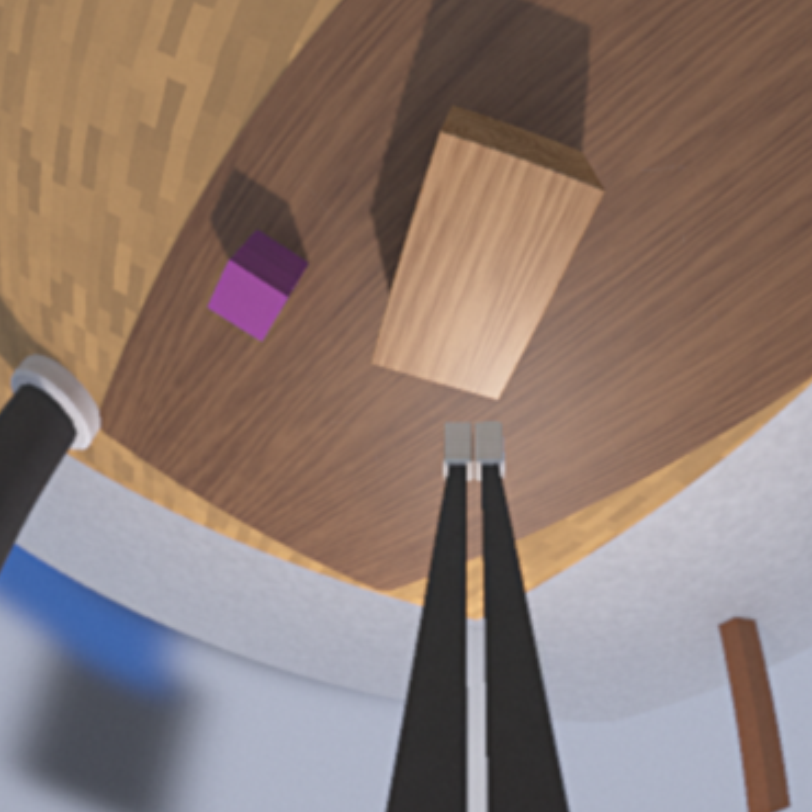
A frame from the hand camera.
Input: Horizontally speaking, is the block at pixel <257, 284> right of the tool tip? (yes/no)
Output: No.
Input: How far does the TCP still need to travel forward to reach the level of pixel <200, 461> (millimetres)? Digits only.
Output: 132
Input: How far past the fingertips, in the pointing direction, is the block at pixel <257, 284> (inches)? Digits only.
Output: 3.5
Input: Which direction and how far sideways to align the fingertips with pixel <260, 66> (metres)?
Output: left: 0.091
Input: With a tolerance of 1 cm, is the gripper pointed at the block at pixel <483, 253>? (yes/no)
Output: No.
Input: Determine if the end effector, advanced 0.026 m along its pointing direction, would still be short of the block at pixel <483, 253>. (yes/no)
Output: Yes.
